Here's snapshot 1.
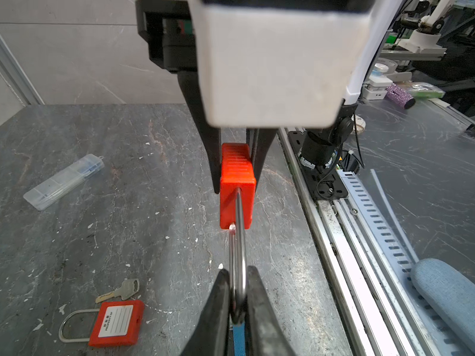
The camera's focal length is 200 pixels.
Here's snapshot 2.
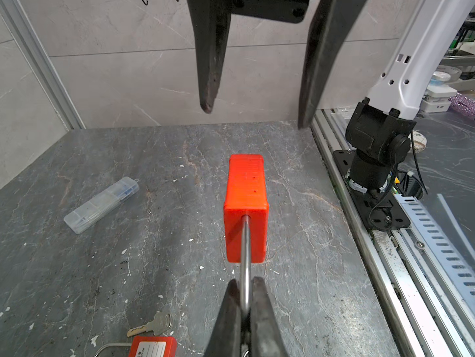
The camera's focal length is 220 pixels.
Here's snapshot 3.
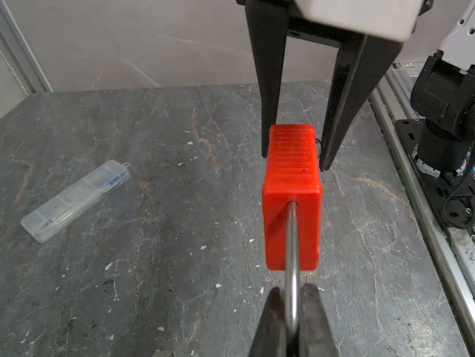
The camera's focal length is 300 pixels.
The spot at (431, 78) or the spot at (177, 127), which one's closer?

The spot at (431, 78).

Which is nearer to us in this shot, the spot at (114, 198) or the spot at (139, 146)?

The spot at (114, 198).

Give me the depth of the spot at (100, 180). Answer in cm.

47.3 cm.

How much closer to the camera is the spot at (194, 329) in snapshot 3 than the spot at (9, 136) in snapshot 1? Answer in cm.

15.1 cm.

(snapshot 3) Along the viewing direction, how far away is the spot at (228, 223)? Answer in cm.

40.2 cm.

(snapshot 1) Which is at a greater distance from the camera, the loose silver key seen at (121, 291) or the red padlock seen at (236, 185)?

The loose silver key.

